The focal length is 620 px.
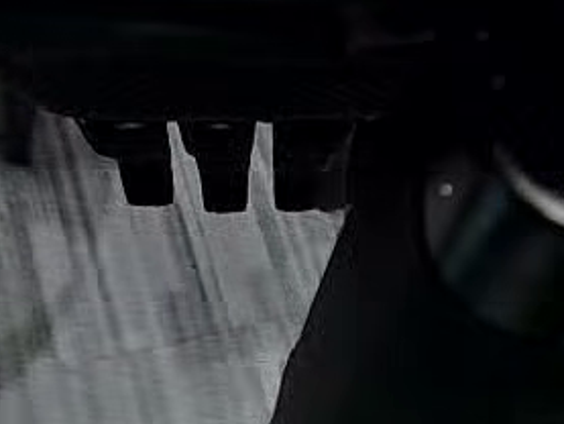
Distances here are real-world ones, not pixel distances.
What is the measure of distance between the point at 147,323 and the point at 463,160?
2.195 feet

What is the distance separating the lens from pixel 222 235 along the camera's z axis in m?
0.76

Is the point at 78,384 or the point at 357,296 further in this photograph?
the point at 78,384

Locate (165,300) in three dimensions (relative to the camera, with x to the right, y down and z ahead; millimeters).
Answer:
(-134, 103, 700)

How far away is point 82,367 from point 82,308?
0.07m

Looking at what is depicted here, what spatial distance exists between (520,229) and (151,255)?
69.7 centimetres

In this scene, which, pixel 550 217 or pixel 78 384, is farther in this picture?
pixel 78 384

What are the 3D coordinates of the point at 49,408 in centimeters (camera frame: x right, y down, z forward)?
(-24.1, 20.4, 61.3)

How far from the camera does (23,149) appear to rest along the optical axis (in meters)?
0.73

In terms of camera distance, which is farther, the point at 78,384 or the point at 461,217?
the point at 78,384

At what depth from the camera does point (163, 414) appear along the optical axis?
643 mm

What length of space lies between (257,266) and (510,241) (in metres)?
0.71

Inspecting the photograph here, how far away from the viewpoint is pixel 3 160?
0.72 metres

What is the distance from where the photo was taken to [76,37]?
0.218 feet

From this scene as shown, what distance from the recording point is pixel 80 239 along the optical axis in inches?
27.65

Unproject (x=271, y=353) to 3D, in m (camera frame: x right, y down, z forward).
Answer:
(-0.011, 0.167, 0.707)

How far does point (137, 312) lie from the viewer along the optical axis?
684 mm

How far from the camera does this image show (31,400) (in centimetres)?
61.1

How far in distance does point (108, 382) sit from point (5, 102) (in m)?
0.36

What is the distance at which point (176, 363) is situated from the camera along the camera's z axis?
67.1 centimetres
